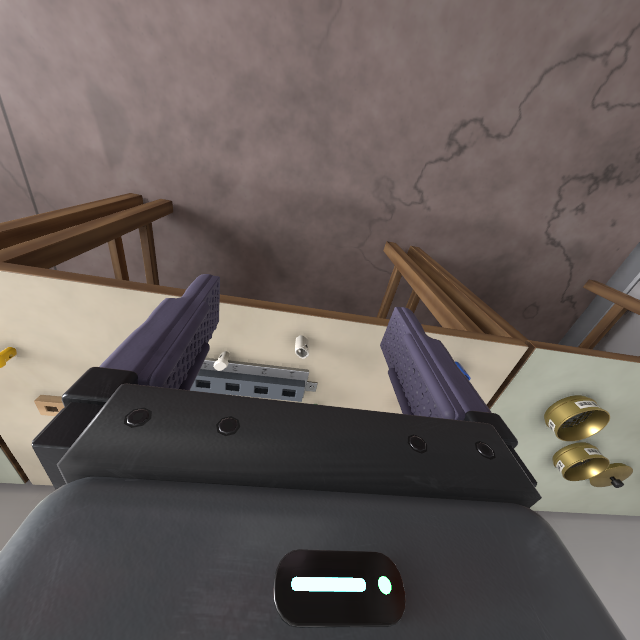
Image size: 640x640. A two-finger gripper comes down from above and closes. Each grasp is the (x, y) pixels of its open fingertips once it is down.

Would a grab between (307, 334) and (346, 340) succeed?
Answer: No

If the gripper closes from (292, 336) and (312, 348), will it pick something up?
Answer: Yes

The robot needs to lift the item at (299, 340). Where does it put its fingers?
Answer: [[293, 337], [311, 348]]

